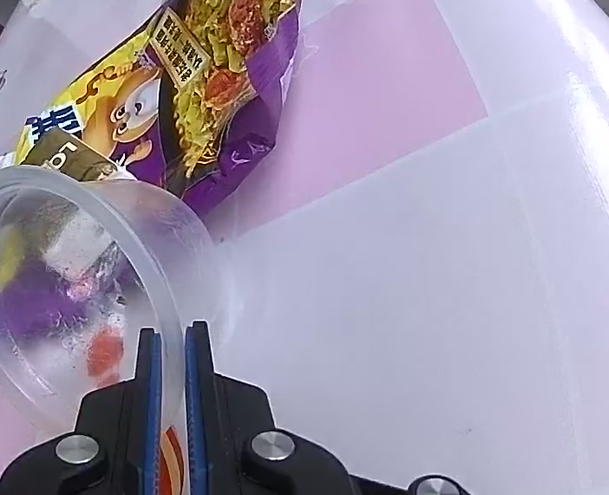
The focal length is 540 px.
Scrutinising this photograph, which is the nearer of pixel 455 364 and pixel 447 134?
pixel 455 364

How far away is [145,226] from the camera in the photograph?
0.423 feet

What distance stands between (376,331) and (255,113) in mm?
79

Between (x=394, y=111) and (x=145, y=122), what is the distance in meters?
0.140

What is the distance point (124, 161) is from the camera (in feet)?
0.811

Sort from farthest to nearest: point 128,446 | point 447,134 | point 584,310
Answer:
point 447,134 > point 584,310 > point 128,446

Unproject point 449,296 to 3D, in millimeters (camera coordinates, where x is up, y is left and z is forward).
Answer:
(-12, -37, 131)

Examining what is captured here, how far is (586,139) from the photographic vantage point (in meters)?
0.128

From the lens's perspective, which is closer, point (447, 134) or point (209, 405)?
point (209, 405)

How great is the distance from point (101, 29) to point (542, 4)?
352mm

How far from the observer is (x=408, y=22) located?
0.187 metres

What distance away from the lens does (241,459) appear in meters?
0.081

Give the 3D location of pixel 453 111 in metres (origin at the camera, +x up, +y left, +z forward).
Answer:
(0.040, -0.047, 0.158)

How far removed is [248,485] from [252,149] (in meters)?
0.117

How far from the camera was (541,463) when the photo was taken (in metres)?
0.099

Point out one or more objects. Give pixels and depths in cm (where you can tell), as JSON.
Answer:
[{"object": "pink-and-white table", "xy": [478, 250], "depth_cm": 13.3}, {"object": "clear plastic cup", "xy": [79, 284]}]

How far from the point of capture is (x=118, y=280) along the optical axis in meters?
0.171

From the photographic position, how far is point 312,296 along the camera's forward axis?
155 mm
